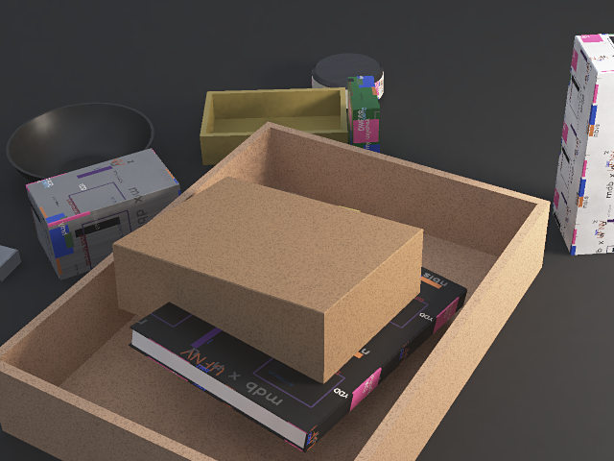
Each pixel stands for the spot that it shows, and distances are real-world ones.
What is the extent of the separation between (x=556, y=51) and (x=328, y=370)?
0.712m

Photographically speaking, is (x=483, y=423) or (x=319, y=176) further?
(x=319, y=176)

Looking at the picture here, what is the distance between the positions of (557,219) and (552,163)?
0.362 feet

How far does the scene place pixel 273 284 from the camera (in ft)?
2.526

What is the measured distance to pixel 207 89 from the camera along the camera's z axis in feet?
4.163

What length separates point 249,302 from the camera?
770 millimetres

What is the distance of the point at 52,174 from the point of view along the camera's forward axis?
1.121 m

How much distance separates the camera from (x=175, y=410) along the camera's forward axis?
2.746 feet

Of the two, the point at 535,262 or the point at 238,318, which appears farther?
the point at 535,262

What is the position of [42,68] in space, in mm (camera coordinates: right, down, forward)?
(-338, -207, 1329)

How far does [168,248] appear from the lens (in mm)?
821

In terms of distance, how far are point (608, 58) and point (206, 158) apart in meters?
0.444

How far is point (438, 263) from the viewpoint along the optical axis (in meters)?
0.977

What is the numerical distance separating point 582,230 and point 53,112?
0.583m

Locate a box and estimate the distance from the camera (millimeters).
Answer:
(98,208), 958 millimeters

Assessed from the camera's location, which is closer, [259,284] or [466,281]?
[259,284]

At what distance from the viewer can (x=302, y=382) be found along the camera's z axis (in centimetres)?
76.1

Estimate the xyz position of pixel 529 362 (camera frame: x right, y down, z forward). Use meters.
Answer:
(0.186, 0.111, 0.871)
